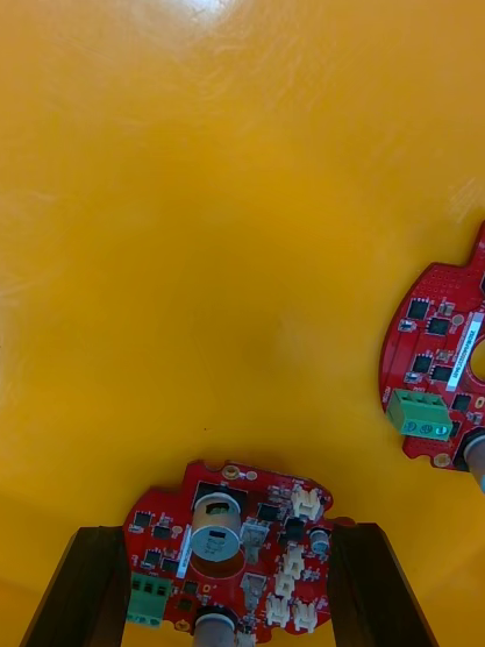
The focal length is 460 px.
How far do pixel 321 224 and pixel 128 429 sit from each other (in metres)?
0.089

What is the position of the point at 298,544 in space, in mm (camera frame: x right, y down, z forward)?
(20, 79, 164)

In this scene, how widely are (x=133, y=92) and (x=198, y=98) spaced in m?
0.016

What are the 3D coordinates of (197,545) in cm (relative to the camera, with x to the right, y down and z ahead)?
(-1.5, 7.1, 14.5)

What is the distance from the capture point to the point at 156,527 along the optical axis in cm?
16.4

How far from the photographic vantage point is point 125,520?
16.4 centimetres

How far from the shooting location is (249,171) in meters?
0.120

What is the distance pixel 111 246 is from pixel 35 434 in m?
0.069

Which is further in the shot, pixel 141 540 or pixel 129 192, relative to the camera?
pixel 141 540

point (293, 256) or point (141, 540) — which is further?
point (141, 540)

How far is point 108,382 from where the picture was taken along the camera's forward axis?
0.464 feet

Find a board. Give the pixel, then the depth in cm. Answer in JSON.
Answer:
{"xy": [235, 585], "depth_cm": 17.5}

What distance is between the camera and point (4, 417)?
142mm

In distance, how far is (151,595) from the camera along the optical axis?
0.170 m

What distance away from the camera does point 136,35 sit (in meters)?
0.104

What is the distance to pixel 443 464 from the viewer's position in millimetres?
164

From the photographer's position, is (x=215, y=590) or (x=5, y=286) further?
(x=215, y=590)
